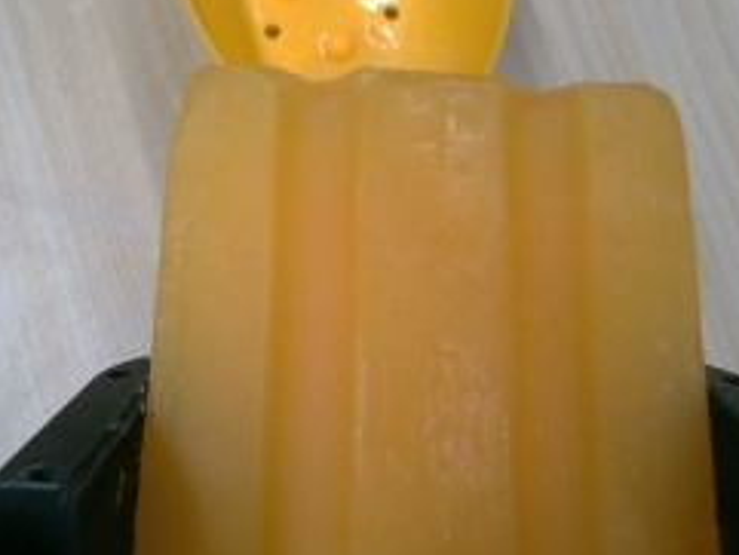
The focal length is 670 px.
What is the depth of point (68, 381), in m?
0.181
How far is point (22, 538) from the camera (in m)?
0.064
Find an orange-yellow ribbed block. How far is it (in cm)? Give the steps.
Position in the image: (427, 504)
Endpoints: (151, 389), (703, 389)
Span in pixels = 703 - 151 = 552 px
True span: about 6.6 cm
Depth = focal length * true span / span in pixels = 670 * 6.6 / 552 = 8.0 cm
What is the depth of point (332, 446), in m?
0.076
